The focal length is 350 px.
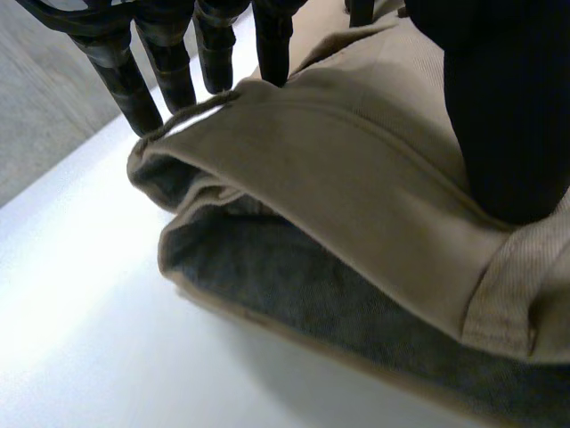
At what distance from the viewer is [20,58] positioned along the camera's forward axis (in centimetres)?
46.9

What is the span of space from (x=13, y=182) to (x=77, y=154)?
0.096 meters

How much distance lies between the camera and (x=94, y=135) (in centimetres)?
53.5

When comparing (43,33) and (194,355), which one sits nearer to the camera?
(194,355)

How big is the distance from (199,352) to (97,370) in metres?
0.064

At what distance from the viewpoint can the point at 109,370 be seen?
19.7cm

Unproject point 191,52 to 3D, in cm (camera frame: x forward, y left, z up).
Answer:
(61.1, 16.5, 29.0)

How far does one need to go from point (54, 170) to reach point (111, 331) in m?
0.382

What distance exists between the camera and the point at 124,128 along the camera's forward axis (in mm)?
473

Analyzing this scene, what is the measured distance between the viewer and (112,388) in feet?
0.617

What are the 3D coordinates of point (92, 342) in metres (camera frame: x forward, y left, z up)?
(0.213, 0.119, -0.077)

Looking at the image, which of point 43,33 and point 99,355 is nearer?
point 99,355

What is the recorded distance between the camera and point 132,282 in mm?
240

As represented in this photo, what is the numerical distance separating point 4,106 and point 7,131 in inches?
1.29

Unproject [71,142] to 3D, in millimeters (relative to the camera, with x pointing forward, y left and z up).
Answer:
(530, 327, 114)

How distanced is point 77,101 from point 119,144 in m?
0.169

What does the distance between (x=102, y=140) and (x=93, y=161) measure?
74 mm

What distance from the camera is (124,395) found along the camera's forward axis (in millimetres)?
184

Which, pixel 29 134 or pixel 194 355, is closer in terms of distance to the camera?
pixel 194 355

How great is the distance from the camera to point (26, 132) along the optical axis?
491 millimetres

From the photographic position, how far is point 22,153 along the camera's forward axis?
1.618ft
